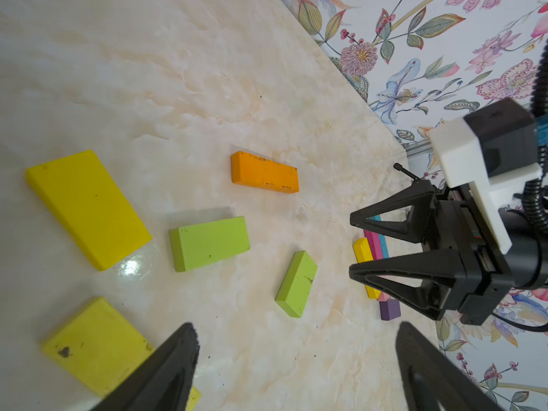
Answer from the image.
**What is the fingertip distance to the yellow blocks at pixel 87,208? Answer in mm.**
132 mm away.

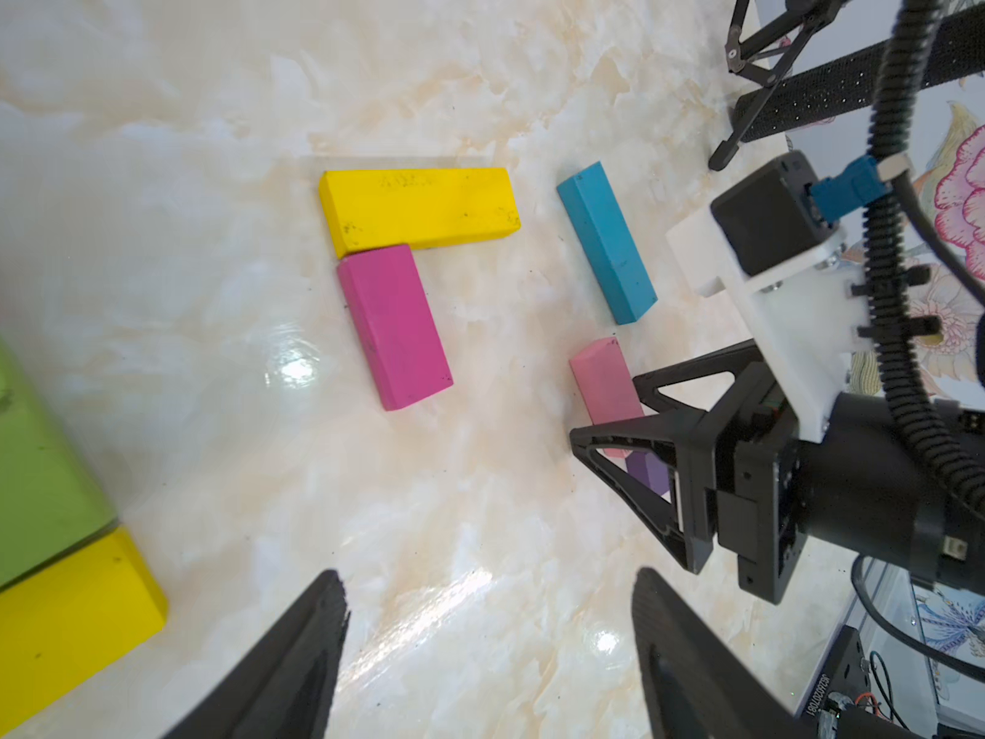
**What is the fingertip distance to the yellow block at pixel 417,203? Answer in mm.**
142 mm away.

